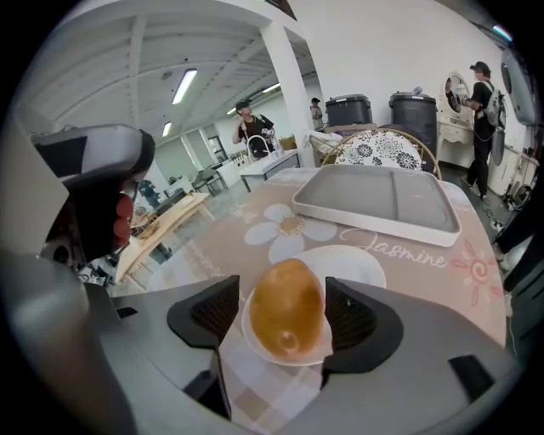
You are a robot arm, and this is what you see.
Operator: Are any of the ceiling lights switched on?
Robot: Yes, they are.
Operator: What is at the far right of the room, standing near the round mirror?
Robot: It's a person in dark clothes and a cap.
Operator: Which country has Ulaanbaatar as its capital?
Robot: Ulaanbaatar is the capital of Mongolia.
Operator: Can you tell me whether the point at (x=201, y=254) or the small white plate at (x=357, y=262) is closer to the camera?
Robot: the small white plate at (x=357, y=262)
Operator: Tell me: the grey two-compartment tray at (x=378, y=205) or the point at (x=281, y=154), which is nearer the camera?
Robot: the grey two-compartment tray at (x=378, y=205)
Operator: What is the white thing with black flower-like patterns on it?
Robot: A patterned cushion or chair back
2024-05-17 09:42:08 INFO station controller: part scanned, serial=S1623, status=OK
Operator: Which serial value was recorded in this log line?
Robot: The recorded serial value was S1623.
